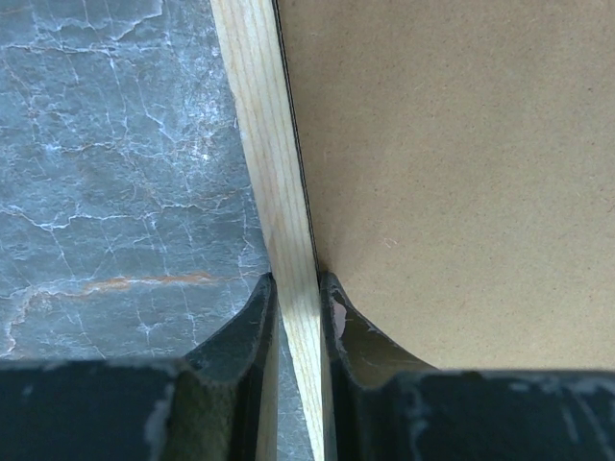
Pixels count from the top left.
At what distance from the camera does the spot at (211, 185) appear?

14.3 cm

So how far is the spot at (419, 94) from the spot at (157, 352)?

15.0 cm

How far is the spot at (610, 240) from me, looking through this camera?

15.4 cm

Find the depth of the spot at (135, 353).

18.4 cm

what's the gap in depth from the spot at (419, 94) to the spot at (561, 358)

5.7 cm

